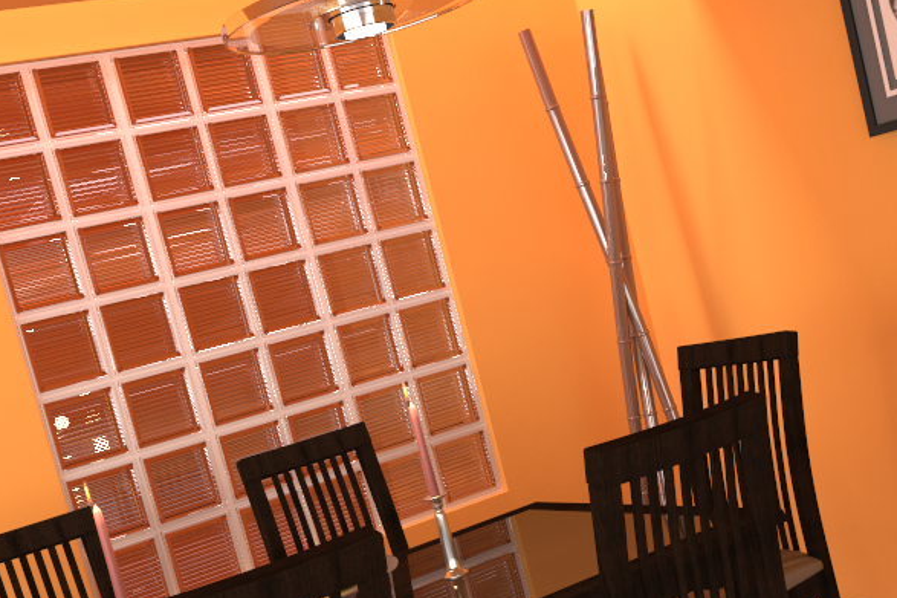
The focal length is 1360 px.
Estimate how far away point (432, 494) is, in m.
2.141
